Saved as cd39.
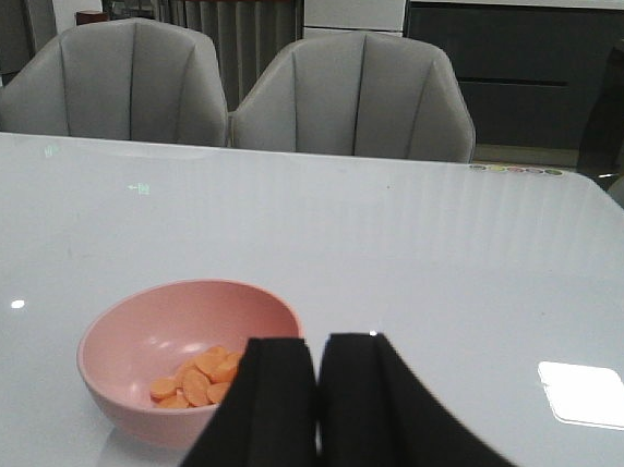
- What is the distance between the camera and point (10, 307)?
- 464 mm
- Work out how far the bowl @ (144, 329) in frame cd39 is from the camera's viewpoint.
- 383 mm
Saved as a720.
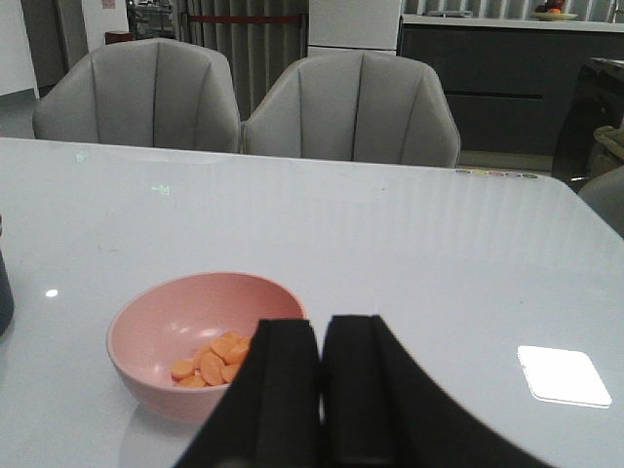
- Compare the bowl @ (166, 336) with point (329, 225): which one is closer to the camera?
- the bowl @ (166, 336)
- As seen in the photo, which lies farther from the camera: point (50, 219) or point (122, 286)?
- point (50, 219)
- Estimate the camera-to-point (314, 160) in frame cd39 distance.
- 863 mm
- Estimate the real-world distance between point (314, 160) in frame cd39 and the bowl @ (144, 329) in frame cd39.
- 529 mm
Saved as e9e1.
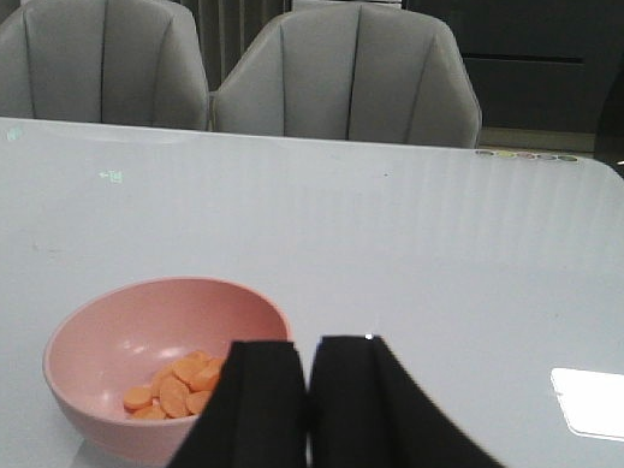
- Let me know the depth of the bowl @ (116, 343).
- 380 mm
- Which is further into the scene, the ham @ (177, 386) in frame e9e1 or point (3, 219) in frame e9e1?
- point (3, 219) in frame e9e1
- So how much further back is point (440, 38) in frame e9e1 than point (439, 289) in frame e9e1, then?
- 567 mm
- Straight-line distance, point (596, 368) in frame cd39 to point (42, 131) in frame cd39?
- 1110 mm
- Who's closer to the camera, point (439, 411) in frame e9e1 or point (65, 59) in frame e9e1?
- point (439, 411) in frame e9e1
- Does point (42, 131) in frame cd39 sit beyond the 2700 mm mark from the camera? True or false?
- false
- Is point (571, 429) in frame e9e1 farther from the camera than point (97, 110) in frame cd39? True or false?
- false
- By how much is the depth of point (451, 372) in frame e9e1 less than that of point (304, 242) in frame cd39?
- 178 mm
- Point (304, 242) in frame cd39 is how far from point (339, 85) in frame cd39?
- 642 mm
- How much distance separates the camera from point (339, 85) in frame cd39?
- 1148 mm
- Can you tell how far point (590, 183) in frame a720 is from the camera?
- 769 mm
